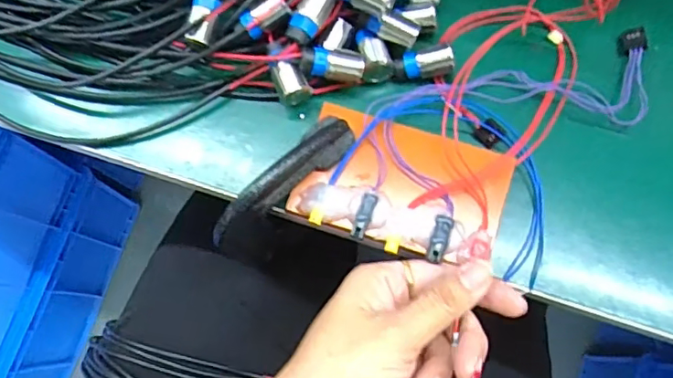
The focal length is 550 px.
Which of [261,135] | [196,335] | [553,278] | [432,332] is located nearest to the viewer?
[432,332]

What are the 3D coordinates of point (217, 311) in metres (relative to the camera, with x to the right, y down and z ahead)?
(-0.092, 0.095, 0.430)

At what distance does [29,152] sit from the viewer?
28.91 inches

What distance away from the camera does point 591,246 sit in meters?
0.317

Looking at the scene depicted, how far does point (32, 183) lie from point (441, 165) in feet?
2.155

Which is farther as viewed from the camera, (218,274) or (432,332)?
(218,274)

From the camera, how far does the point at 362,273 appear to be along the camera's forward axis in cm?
29.3

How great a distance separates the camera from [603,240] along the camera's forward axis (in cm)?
31.6

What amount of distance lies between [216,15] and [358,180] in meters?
0.126

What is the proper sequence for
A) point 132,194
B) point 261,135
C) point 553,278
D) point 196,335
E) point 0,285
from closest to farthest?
point 553,278, point 261,135, point 196,335, point 0,285, point 132,194

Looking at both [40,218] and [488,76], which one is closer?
[488,76]

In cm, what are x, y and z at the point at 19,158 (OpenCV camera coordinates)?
(-41.2, -4.0, 72.2)

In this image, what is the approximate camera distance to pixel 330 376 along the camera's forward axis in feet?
0.833

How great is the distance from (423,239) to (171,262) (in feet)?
0.727

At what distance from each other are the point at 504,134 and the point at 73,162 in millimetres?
727

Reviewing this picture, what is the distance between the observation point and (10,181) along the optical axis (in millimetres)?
716

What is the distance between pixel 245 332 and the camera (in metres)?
0.430

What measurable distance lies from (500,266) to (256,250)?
0.194 m

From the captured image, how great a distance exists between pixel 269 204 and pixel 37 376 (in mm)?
814

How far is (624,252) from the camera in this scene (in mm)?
314

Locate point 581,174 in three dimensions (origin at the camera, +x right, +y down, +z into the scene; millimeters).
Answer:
(144, -8, 326)

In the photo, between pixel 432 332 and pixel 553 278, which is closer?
pixel 432 332

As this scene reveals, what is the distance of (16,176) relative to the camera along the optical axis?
0.723m
